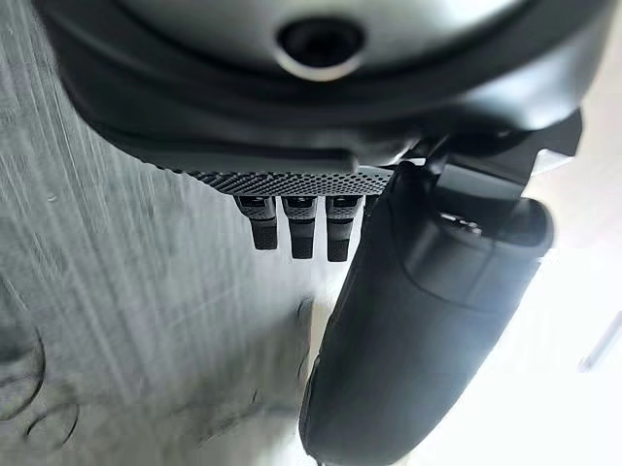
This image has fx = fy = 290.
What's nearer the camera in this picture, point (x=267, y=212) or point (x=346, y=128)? Point (x=346, y=128)
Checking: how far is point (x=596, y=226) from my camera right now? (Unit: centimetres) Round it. Approx. 101 centimetres
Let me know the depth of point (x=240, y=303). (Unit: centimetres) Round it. Approx. 96 centimetres
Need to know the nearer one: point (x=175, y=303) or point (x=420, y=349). Point (x=420, y=349)
